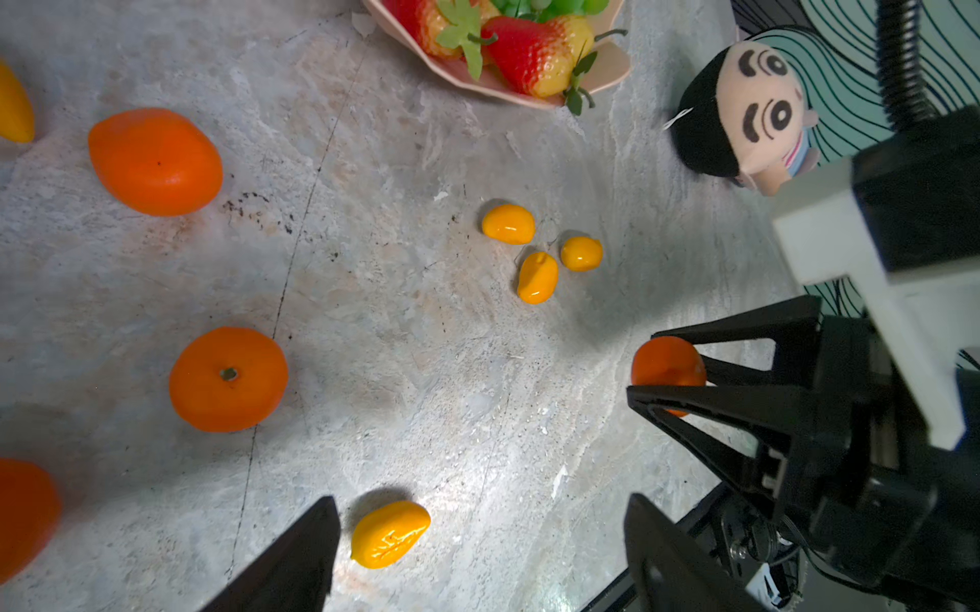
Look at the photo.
Prompt: if the hand moves 20 centimeters straight ahead, does it still fall short of the small reddish-orange fruit at (154,158)
Answer in JSON.
Response: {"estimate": false}

Prompt: what depth is the fruit bowl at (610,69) at
Measure in cm. No need to be exact. Answer in JSON.
Response: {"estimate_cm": 24}

Prompt: Does the end effector need a leftward or rightward shift to align with the small reddish-orange fruit at (154,158)? Answer in JSON.
Response: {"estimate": "left"}

Prompt: Which direction, up or down in its own view, must the hand go to point right at the small reddish-orange fruit at (154,158)? Answer in JSON.
Response: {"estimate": "up"}

Prompt: Would you need to slide right to line up with the fruit bowl? Answer in JSON.
Response: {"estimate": true}

